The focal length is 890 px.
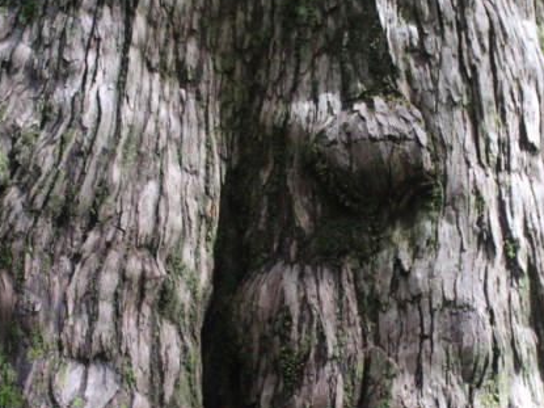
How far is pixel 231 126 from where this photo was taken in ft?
10.3

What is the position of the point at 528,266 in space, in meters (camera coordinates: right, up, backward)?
(0.83, -0.20, -2.84)

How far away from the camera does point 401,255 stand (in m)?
2.75

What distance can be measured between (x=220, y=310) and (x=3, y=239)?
2.42 feet

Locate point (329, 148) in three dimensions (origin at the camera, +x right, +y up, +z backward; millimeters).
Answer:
(183, 173, -2799)

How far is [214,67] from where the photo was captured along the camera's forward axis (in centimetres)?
317

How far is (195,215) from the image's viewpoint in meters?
2.94

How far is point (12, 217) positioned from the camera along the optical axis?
2.71 meters

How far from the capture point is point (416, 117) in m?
2.82

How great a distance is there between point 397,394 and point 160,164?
1.06 metres

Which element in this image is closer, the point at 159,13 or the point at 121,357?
the point at 121,357

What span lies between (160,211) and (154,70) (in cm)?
52

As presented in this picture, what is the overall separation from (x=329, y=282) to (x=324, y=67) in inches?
29.0

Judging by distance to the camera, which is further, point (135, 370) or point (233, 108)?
point (233, 108)

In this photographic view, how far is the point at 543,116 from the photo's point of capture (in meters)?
3.11

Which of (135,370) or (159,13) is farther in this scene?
(159,13)

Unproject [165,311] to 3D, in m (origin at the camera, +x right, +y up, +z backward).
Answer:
(-0.33, -0.33, -2.75)

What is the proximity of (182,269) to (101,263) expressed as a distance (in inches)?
10.6

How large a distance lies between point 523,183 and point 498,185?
113 mm

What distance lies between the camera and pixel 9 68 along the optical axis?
2.95 metres

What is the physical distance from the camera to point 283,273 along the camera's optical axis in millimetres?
2849
